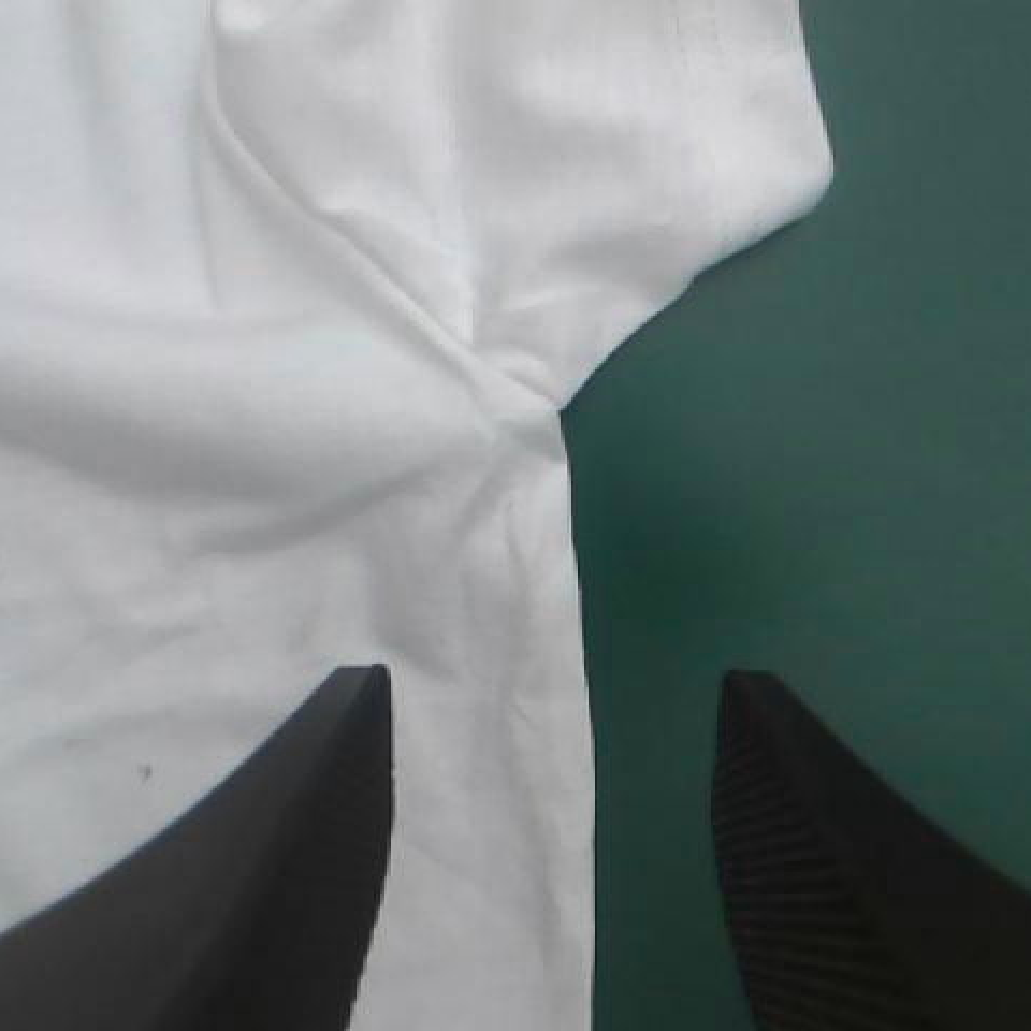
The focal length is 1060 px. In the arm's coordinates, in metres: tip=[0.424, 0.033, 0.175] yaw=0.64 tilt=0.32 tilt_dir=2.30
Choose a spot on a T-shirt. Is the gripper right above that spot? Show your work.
T-shirt: at (239, 288)
Spot straight below the gripper: (559, 609)
Gap right in the image ~ -0.063 m
Gap up in the image ~ 0.062 m
Image right, in the arm's axes = (cos(yaw), sin(yaw)) = (cos(0.64), sin(0.64)) = (0.802, 0.597)
Image up, in the arm's axes = (-sin(yaw), cos(yaw)) = (-0.597, 0.802)
Move = gap right * image right + gap up * image up = -0.063 * (0.802, 0.597) + 0.062 * (-0.597, 0.802) = (-0.088, 0.012) m
New position = tip + move = (0.424, 0.033) + (-0.088, 0.012) = (0.336, 0.045) m
Distance to move = sqrt((-0.088)**2 + 0.012**2) = 0.089 m
Lined up (within 0.02 m)? 0.089 >= 0.02, so no
